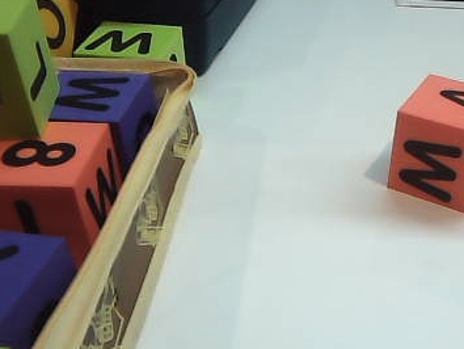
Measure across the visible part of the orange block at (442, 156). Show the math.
Real size ≈ 7.0 cm
Opposite edges: (431, 202), (462, 81)
Size in the image = √((462 − 431)² + (202 − 81)²) = 125 px
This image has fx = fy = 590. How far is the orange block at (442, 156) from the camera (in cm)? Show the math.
Distance = focal length × real size ÷ size in the image = 590 × 7.0 ÷ 125 = 33.0 cm
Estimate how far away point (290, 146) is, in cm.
37.2
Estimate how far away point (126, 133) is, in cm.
29.8
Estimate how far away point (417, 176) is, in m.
0.327
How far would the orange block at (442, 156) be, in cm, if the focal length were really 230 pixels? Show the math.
Distance = focal length × real size ÷ size in the image = 230 × 7.0 ÷ 125 = 12.9 cm
